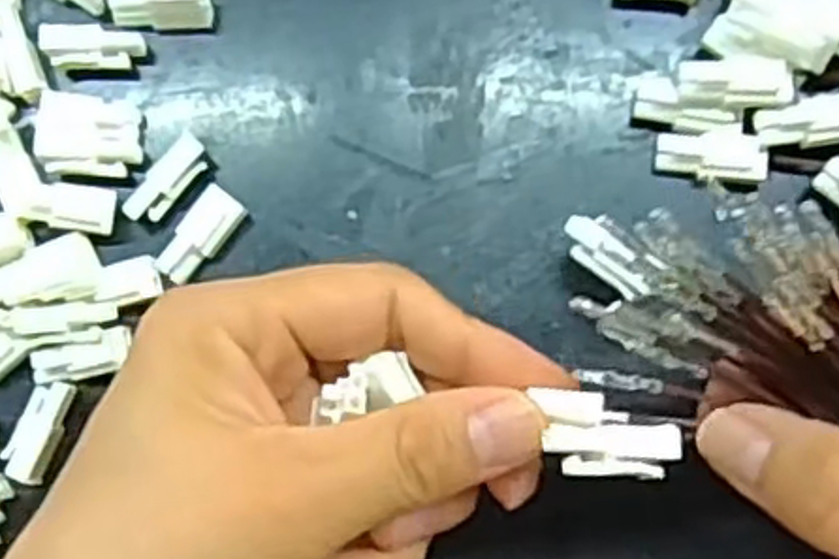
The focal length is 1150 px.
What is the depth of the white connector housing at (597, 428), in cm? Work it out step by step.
Edges: (542, 433), (684, 443)
Real span ≈ 2.7 cm
Span in pixels = √((684 - 542)² + (443 - 433)²) = 142 px
Distance = focal length × real span / span in pixels = 1150 × 2.7 / 142 = 21.9 cm
